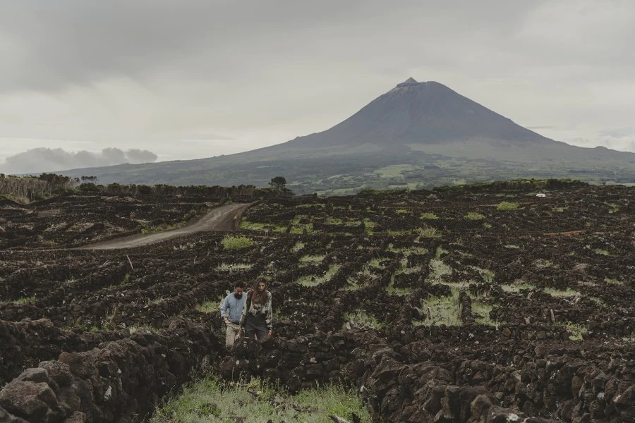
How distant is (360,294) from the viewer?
16969 millimetres

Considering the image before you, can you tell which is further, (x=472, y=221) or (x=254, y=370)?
(x=472, y=221)

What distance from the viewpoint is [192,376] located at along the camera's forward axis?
8.79 meters

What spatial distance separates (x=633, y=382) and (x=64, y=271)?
23.1 meters

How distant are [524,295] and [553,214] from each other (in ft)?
105

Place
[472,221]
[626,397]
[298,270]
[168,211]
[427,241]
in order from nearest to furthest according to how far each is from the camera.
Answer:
[626,397] < [298,270] < [427,241] < [472,221] < [168,211]

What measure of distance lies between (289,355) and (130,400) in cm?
405

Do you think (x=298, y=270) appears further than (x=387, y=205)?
No

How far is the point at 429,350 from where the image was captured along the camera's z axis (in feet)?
32.6

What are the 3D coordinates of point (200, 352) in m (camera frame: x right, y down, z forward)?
(-2.97, 3.60, 9.48)

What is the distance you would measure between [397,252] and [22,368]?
22246 millimetres

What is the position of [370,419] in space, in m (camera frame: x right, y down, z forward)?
(1.04, 4.08, 7.28)

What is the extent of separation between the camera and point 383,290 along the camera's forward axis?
1836cm

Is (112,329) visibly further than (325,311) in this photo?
No

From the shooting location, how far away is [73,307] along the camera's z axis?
570 inches

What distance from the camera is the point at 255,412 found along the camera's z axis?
750 cm

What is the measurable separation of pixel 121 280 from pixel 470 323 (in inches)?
693

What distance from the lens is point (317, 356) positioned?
9.82 metres

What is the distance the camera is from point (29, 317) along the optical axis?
1310cm

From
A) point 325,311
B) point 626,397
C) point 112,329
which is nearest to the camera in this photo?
point 626,397

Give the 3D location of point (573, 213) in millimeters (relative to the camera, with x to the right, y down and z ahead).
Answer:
(28853, 199, 42000)

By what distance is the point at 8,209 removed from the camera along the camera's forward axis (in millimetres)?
53531

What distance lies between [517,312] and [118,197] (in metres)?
71.7
